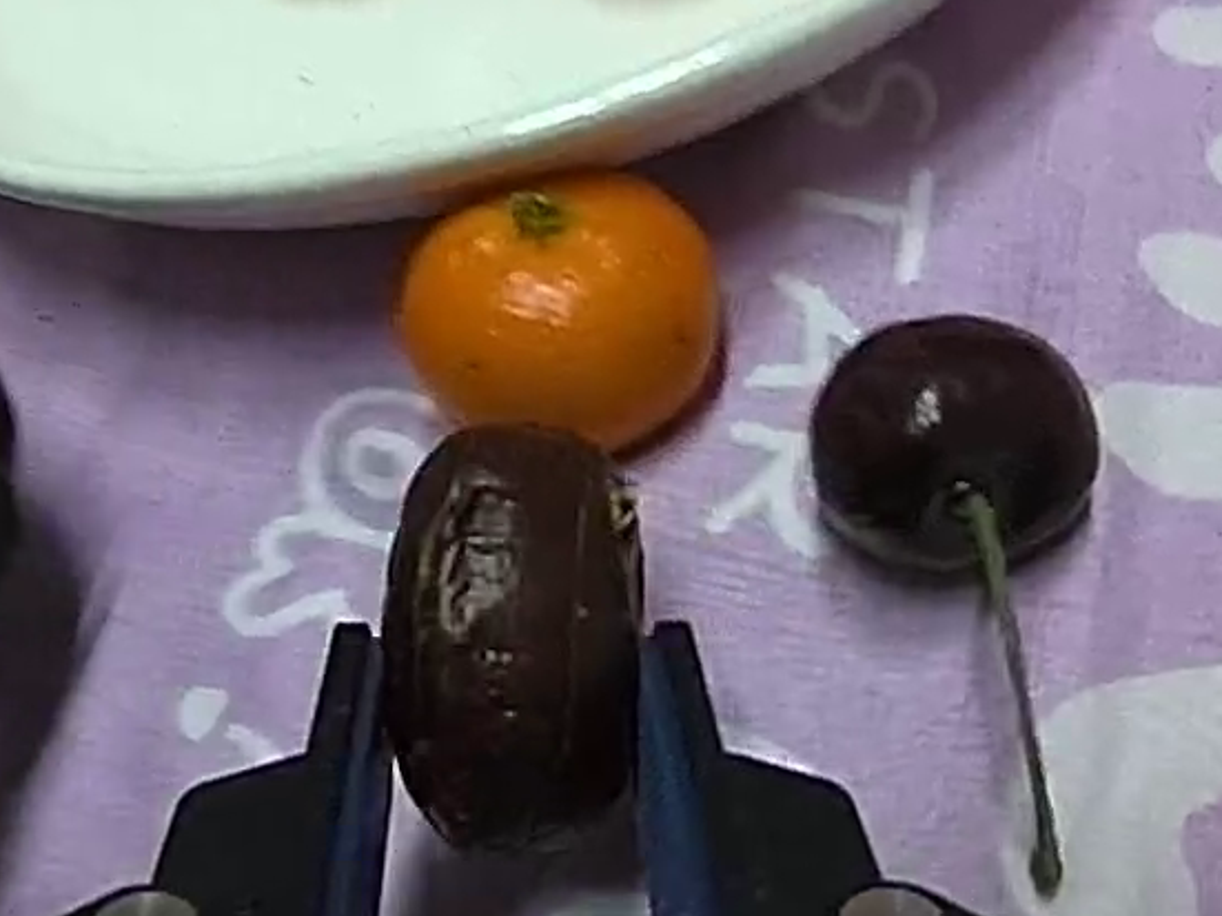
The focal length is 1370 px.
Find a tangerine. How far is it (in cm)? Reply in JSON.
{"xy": [562, 304], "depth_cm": 15.4}
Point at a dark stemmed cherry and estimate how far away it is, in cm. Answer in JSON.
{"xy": [952, 438], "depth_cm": 13.1}
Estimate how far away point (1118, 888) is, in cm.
11.9
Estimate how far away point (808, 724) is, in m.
0.14
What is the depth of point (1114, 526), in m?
0.14
